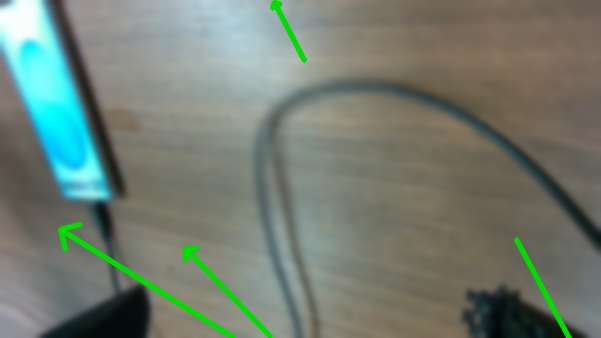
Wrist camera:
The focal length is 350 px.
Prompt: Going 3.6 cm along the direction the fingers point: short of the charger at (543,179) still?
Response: Yes

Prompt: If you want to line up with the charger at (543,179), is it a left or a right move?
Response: Right

